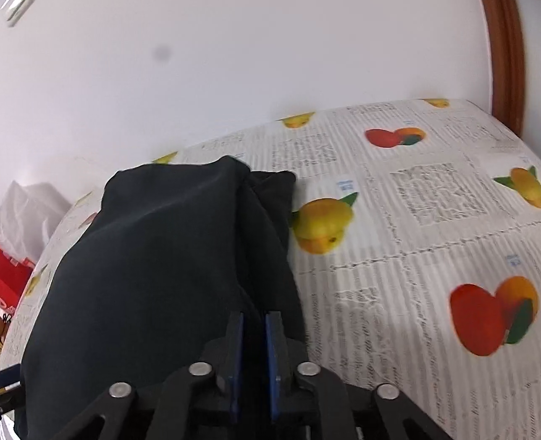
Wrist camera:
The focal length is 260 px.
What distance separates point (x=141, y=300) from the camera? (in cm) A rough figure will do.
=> The depth is 15 centimetres.
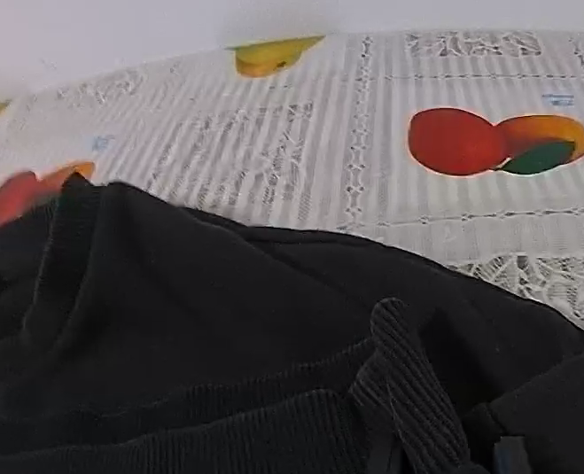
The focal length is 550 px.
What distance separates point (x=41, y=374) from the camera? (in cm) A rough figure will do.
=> The depth is 18 centimetres.
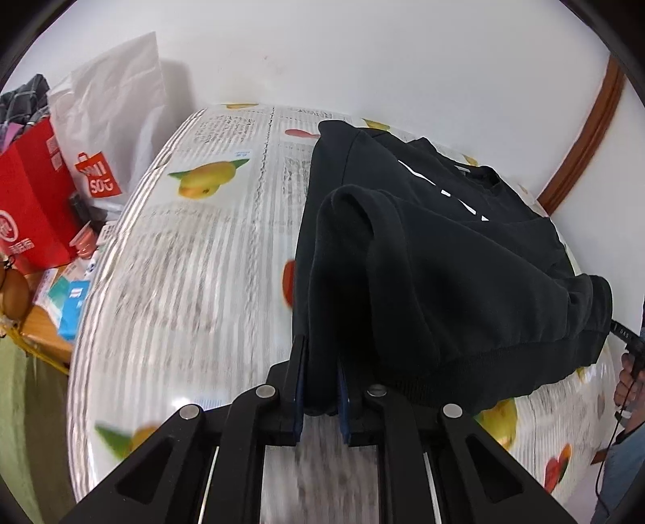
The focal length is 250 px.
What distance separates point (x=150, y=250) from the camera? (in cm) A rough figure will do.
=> The depth is 16 centimetres.
